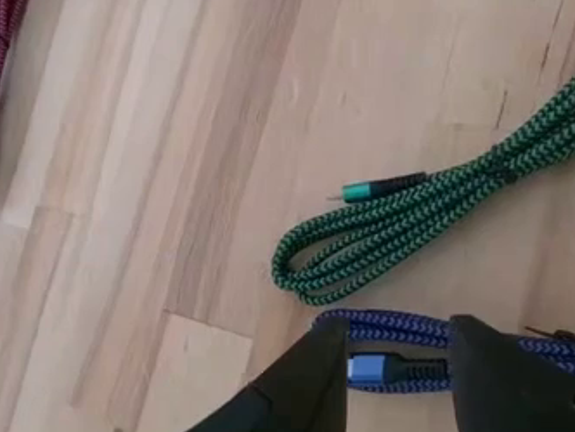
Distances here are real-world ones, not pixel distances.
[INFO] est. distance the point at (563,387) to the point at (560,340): 3.8 in
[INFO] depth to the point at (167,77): 10.4 in
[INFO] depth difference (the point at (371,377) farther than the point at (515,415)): 4.1 in
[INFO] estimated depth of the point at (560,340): 6.0 in
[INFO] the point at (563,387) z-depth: 2.7 in
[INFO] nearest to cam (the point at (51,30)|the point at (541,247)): The point at (541,247)
